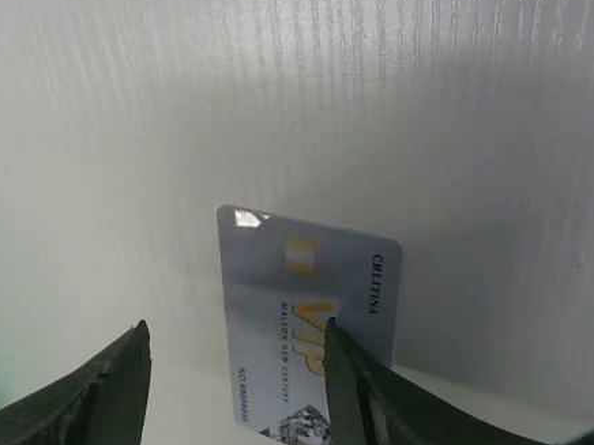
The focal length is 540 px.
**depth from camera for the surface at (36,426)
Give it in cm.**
Around 7.4 cm.

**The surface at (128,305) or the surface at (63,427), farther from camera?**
The surface at (128,305).

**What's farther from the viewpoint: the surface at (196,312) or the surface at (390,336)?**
The surface at (196,312).

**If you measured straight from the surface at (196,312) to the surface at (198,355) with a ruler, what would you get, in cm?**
Around 1.8 cm.

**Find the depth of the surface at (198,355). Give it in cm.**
Around 17.4 cm.

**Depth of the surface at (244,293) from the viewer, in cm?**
Around 15.3 cm.

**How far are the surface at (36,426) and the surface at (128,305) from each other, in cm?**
Around 10.8 cm.

